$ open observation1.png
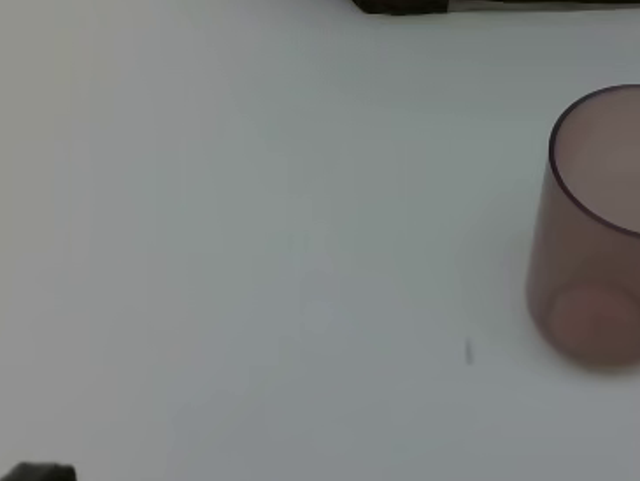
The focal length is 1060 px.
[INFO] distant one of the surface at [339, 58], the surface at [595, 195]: The surface at [339, 58].
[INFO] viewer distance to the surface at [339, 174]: 47 centimeters.
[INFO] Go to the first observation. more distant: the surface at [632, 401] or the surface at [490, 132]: The surface at [490, 132].
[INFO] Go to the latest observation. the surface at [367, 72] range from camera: 50 centimeters.
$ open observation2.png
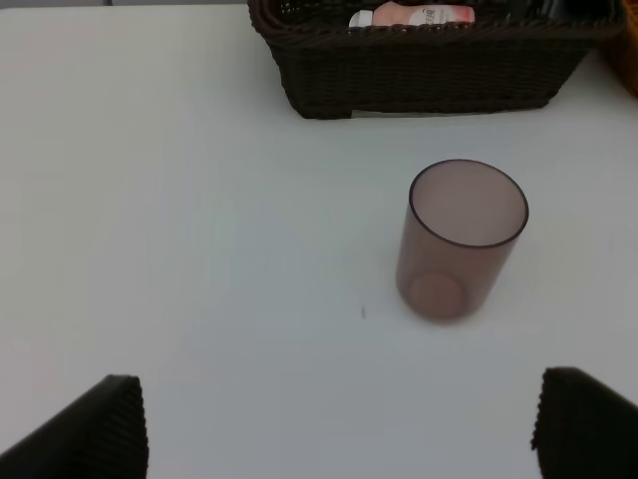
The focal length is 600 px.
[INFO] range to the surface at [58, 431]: 10 centimeters.
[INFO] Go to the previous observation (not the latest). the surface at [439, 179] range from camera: 46 centimeters.
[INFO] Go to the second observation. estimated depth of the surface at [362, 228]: 46 centimeters.
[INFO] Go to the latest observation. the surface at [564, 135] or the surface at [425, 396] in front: The surface at [425, 396].
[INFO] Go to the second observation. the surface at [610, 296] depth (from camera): 43 centimeters.
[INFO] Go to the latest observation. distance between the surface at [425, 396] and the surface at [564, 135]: 29 centimeters.
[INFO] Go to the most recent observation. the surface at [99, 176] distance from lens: 48 centimeters.
